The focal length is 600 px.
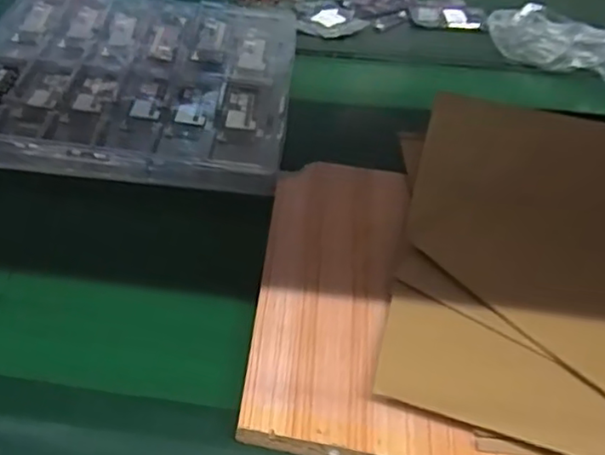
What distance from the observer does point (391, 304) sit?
57.9 cm

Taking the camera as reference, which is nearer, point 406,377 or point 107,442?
point 107,442

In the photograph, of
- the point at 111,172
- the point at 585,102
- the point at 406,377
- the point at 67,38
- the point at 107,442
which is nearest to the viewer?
the point at 107,442

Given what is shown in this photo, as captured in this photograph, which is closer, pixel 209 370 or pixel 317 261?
pixel 209 370

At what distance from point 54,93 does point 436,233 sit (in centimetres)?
51.2

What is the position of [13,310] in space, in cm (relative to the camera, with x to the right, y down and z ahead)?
(-28.9, 8.1, 55.2)

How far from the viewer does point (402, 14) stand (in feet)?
3.69

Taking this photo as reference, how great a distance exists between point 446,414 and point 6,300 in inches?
16.45

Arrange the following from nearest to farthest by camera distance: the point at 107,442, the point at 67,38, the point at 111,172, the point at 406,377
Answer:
the point at 107,442
the point at 406,377
the point at 111,172
the point at 67,38

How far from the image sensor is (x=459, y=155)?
0.77 metres

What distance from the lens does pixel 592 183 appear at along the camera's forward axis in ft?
2.58

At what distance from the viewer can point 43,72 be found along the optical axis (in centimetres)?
81.3

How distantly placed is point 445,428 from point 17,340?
391 millimetres

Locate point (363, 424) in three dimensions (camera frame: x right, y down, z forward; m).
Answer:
(0.046, 0.159, 0.492)

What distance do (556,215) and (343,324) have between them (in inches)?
11.98

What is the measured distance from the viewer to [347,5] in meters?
1.12

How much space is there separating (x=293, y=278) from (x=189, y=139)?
0.26 meters

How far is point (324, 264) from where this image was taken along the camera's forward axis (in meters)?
0.62

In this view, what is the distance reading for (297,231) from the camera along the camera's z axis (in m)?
0.65

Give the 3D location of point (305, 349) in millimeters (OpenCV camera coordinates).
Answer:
(-1, 109, 538)

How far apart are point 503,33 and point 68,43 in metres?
0.66

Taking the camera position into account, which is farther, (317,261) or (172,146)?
(172,146)

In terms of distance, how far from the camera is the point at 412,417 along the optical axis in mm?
505
